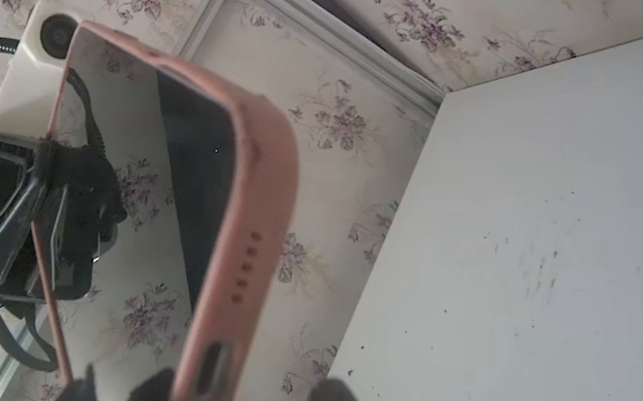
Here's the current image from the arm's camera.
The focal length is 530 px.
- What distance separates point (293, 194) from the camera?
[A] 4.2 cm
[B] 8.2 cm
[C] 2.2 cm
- [B] 8.2 cm
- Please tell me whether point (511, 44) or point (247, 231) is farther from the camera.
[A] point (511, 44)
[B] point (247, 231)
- [A] point (511, 44)
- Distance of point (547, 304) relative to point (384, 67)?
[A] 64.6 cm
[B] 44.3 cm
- [B] 44.3 cm
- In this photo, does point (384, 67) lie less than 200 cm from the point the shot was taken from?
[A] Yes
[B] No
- [A] Yes
